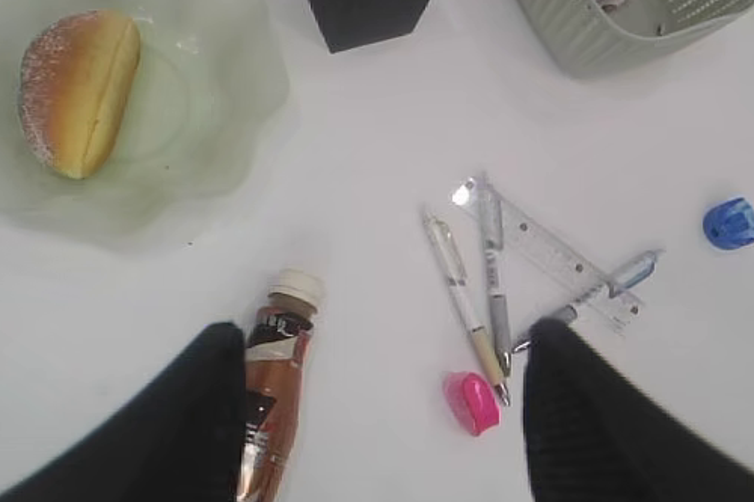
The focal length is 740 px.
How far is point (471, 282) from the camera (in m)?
0.530
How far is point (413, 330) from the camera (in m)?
0.511
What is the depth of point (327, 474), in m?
0.469
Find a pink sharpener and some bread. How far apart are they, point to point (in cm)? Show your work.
Pink sharpener: pixel (468, 392), depth ≈ 47.2 cm
Bread: pixel (79, 67), depth ≈ 45.4 cm
Offset across the image ≈ 31.4 cm
Depth offset = 47.2 − 45.4 = 1.8 cm
Straight-line distance = √(offset across the image² + depth offset²) = √(31.4² + 1.8²) = 31.5 cm
